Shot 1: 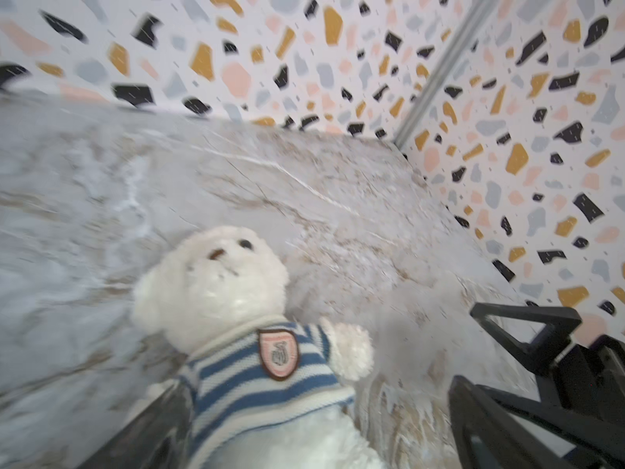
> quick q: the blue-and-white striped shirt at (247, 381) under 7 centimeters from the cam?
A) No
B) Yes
A
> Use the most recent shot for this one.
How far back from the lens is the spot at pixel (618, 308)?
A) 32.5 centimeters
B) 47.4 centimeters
B
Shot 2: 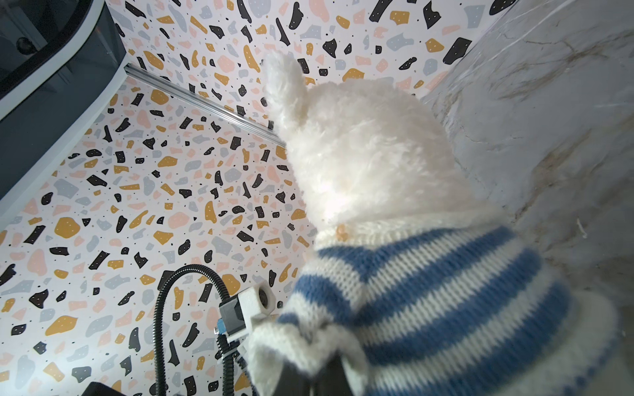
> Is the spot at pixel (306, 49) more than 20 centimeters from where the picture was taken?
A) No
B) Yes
B
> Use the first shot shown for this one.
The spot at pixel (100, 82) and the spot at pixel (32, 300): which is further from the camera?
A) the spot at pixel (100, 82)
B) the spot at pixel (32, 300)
A
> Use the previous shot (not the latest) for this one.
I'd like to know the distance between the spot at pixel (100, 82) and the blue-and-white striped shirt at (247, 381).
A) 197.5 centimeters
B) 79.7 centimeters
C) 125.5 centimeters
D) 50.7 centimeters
D
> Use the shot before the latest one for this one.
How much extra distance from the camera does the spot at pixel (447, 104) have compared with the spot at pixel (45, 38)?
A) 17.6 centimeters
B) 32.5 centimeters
B
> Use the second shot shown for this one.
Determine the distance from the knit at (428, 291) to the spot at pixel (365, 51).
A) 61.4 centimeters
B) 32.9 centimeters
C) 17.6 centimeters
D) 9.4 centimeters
A
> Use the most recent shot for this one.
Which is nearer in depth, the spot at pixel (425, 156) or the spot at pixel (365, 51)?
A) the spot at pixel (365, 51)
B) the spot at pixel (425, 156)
B
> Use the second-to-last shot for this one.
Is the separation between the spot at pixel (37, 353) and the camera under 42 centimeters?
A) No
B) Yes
B
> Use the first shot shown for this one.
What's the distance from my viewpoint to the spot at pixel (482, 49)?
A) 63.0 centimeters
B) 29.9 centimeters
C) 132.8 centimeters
A
